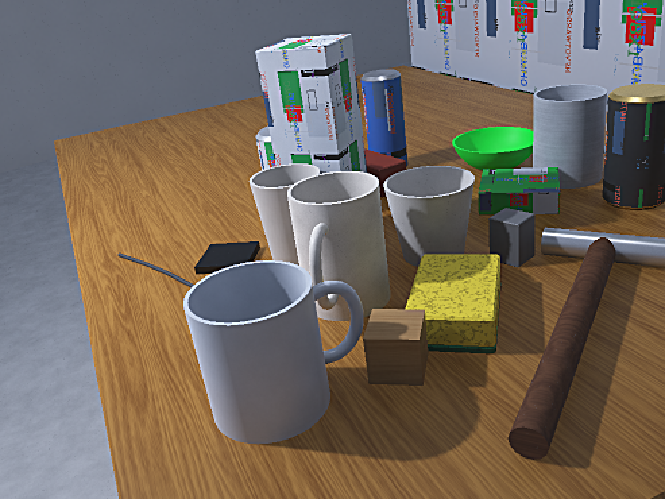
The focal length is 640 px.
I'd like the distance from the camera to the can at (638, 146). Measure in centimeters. ~65.7 cm.
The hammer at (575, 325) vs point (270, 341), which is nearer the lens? Point (270, 341).
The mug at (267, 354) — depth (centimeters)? ~40.9 cm.
